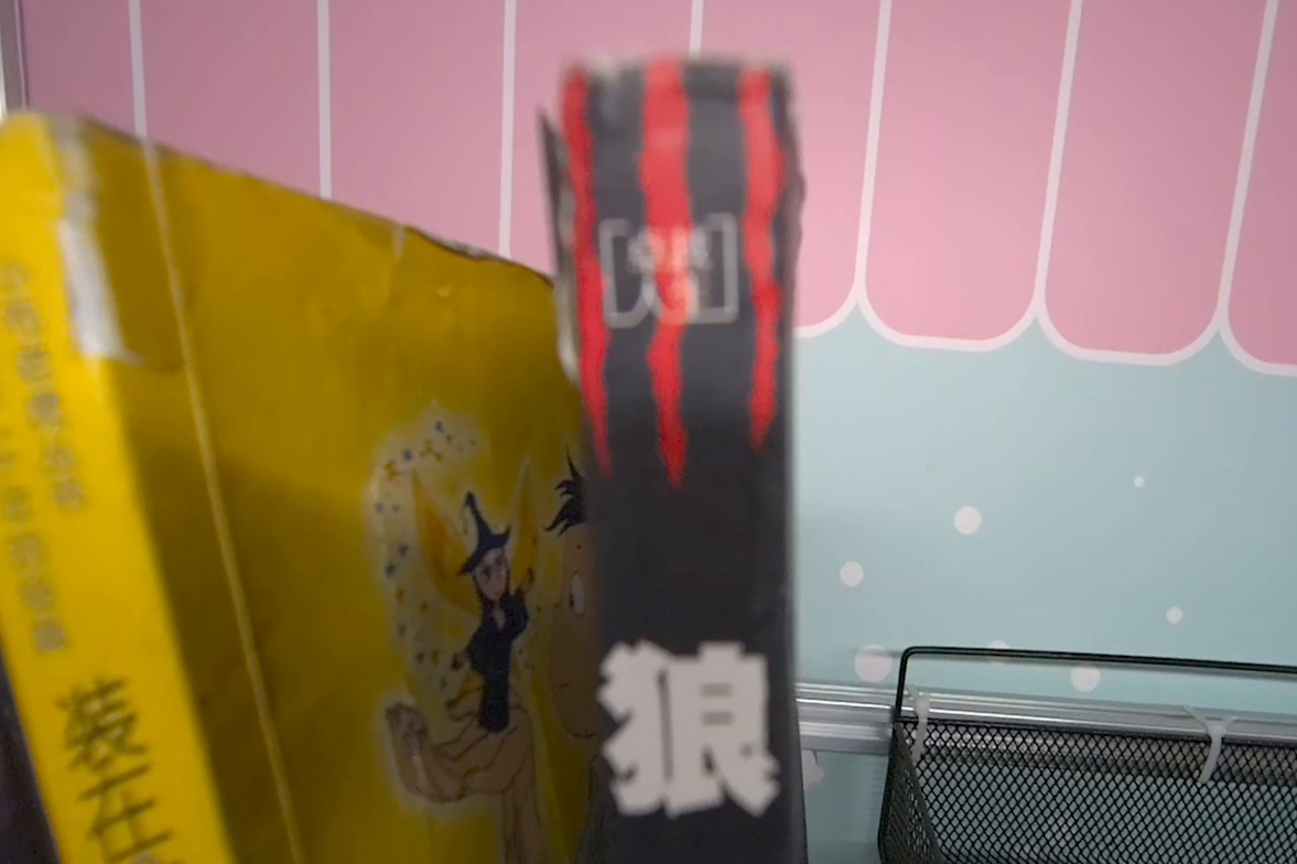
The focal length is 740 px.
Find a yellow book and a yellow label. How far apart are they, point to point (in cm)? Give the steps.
Yellow book: pixel (258, 401), depth ≈ 6.5 cm
Yellow label: pixel (23, 401), depth ≈ 5.4 cm
Difference in the image plane ≈ 1.0 cm
Depth difference = 6.5 − 5.4 = 1.1 cm
Total distance = √(difference in the image plane² + depth difference²) = √(1.0² + 1.1²) = 1.5 cm
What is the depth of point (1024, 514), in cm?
44.9
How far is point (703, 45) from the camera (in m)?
0.415
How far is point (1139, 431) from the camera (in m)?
0.439
